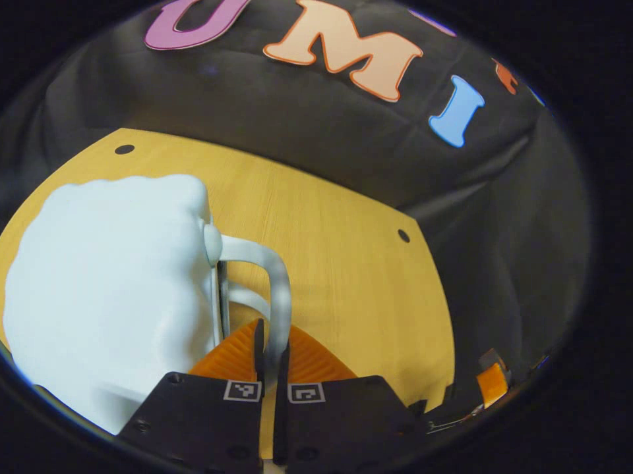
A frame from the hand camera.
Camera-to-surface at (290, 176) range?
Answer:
21.8 inches
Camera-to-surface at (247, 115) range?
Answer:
16.4 inches
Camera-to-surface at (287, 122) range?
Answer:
17.4 inches
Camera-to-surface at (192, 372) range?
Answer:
2.5 inches
